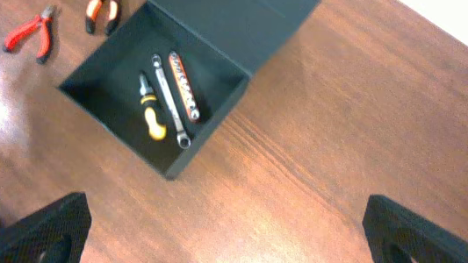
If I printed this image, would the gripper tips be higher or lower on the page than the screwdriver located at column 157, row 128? In the image, the gripper tips appear lower than the screwdriver located at column 157, row 128.
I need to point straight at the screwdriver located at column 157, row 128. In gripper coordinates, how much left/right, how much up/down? You'd move 106 mm left and 139 mm down.
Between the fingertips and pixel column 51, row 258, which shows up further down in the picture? Pixel column 51, row 258 is further down in the picture.
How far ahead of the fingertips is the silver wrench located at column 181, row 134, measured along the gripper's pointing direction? Something like 311 mm.
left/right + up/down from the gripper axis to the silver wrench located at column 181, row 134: You'd move 73 mm left and 156 mm down.
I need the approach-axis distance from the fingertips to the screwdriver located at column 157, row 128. 301 mm forward.
